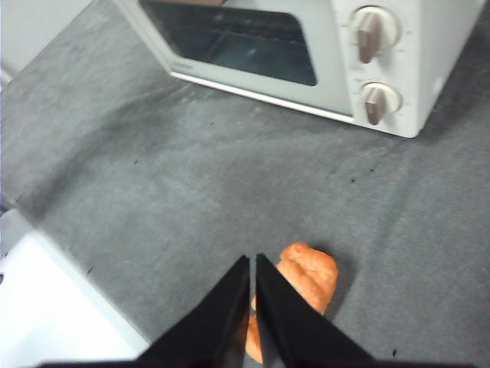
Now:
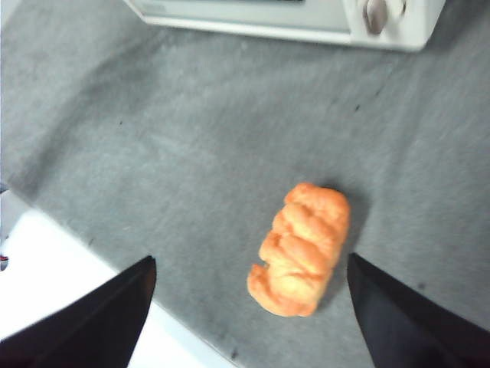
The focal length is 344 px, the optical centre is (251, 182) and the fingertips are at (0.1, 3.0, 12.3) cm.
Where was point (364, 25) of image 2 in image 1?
[365, 113]
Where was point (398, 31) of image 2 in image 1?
[394, 122]
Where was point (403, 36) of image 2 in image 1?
[398, 126]
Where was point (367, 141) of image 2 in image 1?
[359, 212]
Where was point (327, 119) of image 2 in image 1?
[325, 187]
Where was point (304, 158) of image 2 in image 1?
[301, 219]
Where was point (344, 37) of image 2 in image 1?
[347, 118]
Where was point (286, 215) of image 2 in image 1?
[281, 270]
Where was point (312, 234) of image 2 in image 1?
[303, 291]
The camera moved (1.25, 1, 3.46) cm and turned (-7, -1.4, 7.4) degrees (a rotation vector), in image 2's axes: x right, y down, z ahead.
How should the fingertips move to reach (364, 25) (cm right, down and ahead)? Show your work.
Same point in image 1: (365, 113)
Lens distortion: small
Without the rotation = (365, 113) rotated by (7, 1.4, -7.4) degrees = (366, 52)
Disparity in y = 52 - 25 = 27 px
Pixels from centre = 52 - 182 = -130 px
Depth = (focal length * move down - pixels from centre * move ahead) / disparity = (344 * 1 - (-130) * 3.46) / 27 = (344 - (-449.8)) / 27 = 793.8 / 27 = 29.4 cm
Right of the camera = (x - centre x) * depth / focal length = (364 - 251) * 29.4 / 344 = 9.7 cm
Down from the camera = (y - centre y) * depth / focal length = (25 - 182) * 29.4 / 344 = -13.4 cm
From the fingertips = (right, down, depth) - fingertips = (9.7, -13.4, 29.4) - (0.1, 3.0, 12.3) = (9.6, -16.4, 17.1) cm
Is that point where the fingertips would close? no
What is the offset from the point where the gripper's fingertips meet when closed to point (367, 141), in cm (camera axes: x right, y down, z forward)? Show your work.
Same point in image 1: (359, 212)
Lens distortion: small
Without the rotation = (359, 212) rotated by (7, 1.4, -7.4) degrees = (368, 155)
Disparity in y = 155 - 141 = 14 px
Pixels from centre = 155 - 182 = -27 px
Depth = (focal length * move down - pixels from centre * move ahead) / disparity = (344 * 1 - (-27) * 3.46) / 14 = (344 - (-93.42)) / 14 = 437.42 / 14 = 31.2 cm
Right of the camera = (x - centre x) * depth / focal length = (367 - 251) * 31.2 / 344 = 10.5 cm
Down from the camera = (y - centre y) * depth / focal length = (141 - 182) * 31.2 / 344 = -3.7 cm
From the fingertips = (right, down, depth) - fingertips = (10.5, -3.7, 31.2) - (0.1, 3.0, 12.3) = (10.4, -6.7, 18.9) cm
Is that point where the fingertips would close? no
